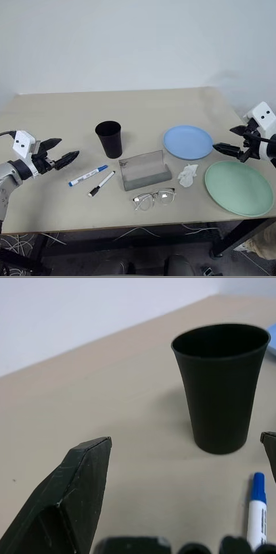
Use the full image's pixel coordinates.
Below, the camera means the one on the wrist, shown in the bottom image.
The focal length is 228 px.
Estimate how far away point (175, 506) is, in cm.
18.9
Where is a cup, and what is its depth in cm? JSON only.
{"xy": [221, 386], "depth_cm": 17.5}
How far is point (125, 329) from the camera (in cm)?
58.4
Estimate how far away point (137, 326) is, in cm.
59.3
